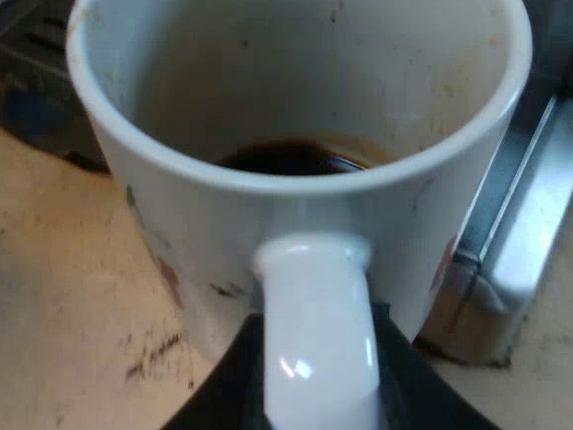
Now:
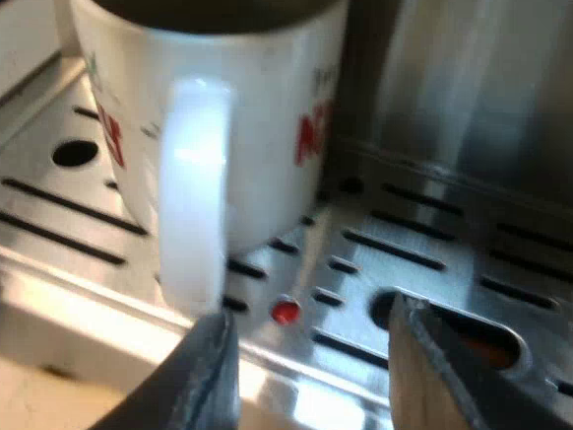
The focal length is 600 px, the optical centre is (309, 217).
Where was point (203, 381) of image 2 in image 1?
on the gripper
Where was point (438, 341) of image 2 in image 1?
on the gripper
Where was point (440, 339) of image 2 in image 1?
on the gripper
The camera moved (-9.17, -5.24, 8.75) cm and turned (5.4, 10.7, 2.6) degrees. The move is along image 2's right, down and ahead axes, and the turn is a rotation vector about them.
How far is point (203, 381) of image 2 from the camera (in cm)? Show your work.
In image 1: it moves with the camera, so can't triangulate
Depth by eye ≈ 9.4 cm
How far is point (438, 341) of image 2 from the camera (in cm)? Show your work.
In image 1: it moves with the camera, so can't triangulate
Depth by eye ≈ 12.8 cm
